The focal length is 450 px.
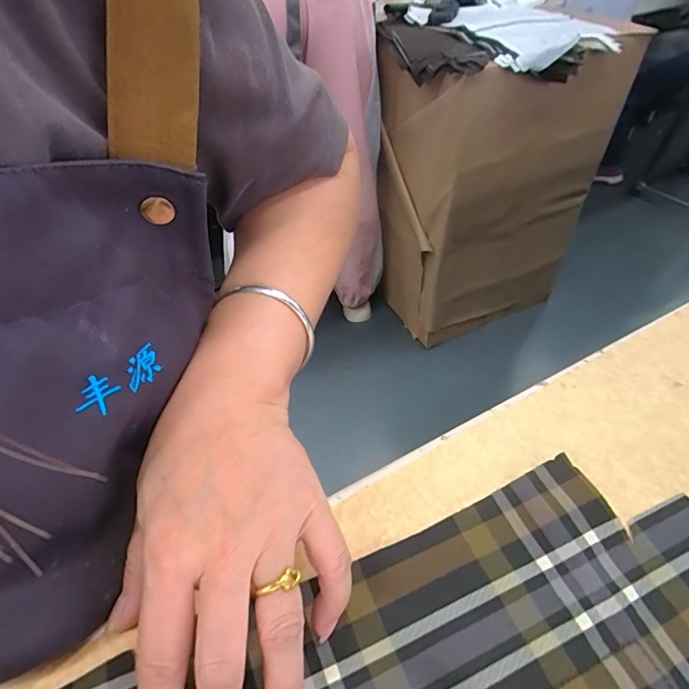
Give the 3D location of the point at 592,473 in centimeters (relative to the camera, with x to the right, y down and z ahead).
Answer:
(13.9, 7.2, 25.0)

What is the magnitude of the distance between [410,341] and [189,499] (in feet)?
4.114

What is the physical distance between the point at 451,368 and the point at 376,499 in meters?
1.187

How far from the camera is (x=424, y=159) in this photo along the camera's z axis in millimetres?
952

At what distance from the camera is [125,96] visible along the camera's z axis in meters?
0.157

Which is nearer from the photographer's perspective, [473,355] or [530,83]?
[530,83]

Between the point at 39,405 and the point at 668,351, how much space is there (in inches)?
14.35

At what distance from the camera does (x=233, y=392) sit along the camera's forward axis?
0.679 ft

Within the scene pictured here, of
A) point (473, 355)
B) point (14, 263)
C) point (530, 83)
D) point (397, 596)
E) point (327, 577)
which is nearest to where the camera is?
point (14, 263)

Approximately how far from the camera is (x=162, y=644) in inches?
6.73

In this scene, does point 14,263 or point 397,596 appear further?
point 397,596

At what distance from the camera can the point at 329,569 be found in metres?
0.192

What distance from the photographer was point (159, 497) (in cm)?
18.8

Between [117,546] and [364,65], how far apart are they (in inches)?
39.19

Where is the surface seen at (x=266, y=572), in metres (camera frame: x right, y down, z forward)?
(-0.032, 0.093, 0.182)

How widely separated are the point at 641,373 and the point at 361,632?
0.788ft

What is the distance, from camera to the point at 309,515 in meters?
0.198

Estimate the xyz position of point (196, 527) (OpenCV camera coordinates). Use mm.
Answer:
(-60, 74, 180)

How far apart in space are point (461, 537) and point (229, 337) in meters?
0.157

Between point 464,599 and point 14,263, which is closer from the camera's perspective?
point 14,263

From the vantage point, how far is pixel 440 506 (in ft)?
0.795

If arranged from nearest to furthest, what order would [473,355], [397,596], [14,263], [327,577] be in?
[14,263] → [327,577] → [397,596] → [473,355]

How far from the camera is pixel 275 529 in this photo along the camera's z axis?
18.6 cm
